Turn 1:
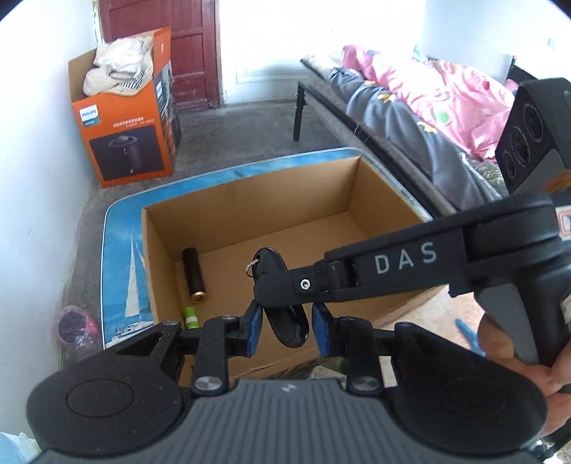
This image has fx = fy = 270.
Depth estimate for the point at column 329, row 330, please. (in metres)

0.10

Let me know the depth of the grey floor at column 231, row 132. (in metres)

1.54

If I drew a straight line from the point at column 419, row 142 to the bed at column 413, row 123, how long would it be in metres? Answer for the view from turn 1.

0.08

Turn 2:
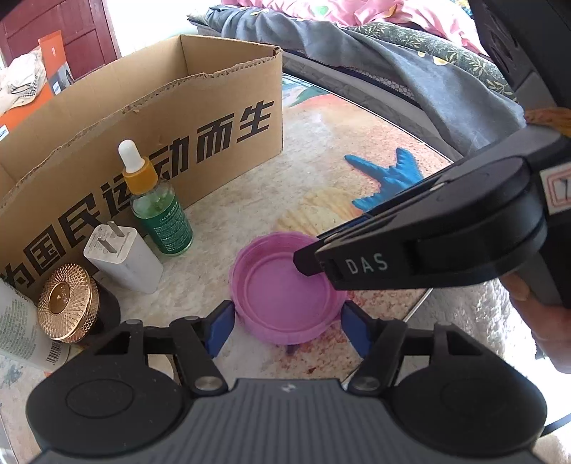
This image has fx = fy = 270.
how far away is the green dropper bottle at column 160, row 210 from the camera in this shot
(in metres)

0.16

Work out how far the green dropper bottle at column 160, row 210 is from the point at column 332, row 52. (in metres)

0.43

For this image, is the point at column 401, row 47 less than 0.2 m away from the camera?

No

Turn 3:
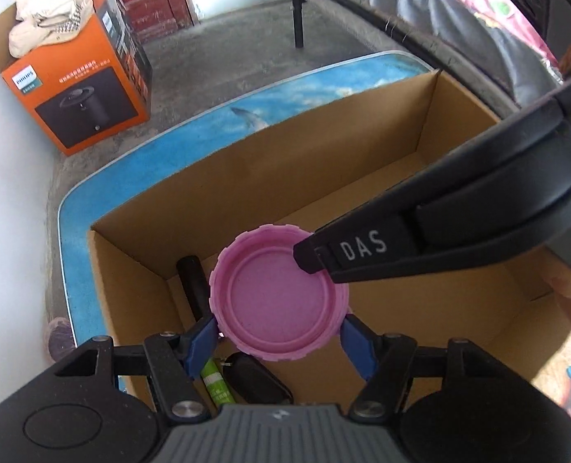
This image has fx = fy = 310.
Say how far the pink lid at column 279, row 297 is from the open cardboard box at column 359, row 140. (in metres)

0.17

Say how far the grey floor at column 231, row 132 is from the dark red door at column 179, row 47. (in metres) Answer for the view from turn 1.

0.77

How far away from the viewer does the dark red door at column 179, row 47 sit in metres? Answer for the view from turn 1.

1.33

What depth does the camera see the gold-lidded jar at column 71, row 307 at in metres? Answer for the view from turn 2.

0.13

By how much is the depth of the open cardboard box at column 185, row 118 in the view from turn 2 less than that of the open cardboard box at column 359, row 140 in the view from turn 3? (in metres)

0.09

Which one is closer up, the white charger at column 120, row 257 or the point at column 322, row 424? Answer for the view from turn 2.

point at column 322, row 424

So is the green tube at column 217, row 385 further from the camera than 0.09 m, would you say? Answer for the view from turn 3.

Yes

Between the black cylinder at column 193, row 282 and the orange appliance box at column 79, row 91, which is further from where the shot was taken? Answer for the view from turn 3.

orange appliance box

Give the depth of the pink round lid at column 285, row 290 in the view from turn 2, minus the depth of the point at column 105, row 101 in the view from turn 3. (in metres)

-0.78

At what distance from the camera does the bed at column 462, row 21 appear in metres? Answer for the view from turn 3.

0.40

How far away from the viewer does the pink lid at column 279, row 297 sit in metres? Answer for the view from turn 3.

0.15

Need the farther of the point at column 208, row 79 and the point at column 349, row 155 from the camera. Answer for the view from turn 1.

point at column 208, row 79

